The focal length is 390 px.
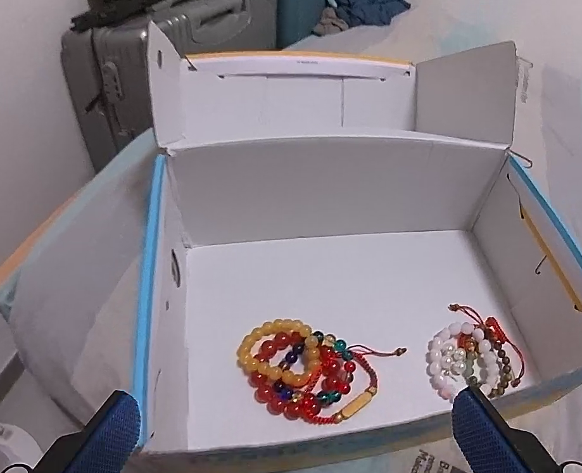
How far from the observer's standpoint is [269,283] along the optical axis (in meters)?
0.361

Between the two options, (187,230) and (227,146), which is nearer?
(227,146)

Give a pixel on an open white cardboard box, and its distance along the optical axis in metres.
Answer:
[336,171], 0.349 metres

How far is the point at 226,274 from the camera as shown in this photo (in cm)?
36.6

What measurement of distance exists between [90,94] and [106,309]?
0.528m

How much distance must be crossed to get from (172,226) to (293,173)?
4.51 inches

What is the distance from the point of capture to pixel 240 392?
28.8 centimetres

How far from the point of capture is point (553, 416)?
0.904 feet

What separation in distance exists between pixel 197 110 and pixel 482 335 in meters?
0.442

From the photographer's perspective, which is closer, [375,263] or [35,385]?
[375,263]

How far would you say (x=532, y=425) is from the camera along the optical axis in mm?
271

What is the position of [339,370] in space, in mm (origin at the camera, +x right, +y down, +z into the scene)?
(38, 105, 291)

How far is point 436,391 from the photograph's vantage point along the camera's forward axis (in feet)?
0.964

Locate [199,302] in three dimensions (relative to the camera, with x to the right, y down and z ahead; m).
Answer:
(-0.083, 0.058, 0.343)

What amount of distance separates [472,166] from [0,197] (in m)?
0.834

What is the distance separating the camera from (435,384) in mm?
297

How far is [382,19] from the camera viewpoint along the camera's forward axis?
0.999 meters

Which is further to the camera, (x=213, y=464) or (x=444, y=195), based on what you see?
(x=444, y=195)
